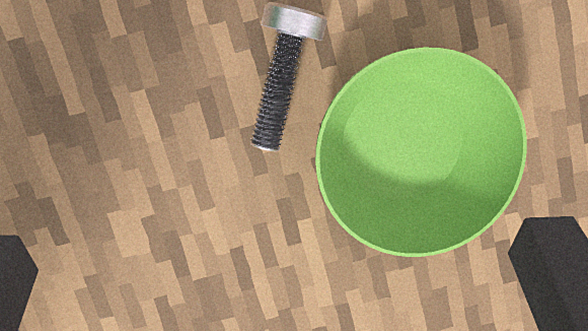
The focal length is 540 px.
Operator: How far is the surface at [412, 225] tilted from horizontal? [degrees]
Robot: about 62°
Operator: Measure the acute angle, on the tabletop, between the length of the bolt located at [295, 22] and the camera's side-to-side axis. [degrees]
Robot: about 76°
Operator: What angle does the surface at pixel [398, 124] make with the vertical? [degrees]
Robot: about 90°
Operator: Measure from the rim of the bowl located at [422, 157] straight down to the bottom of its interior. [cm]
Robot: about 4.5 centimetres
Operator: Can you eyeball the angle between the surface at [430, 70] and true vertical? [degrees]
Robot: about 33°
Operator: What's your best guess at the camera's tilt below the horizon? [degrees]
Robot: about 76°
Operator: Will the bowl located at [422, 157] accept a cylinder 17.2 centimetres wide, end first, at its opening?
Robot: no
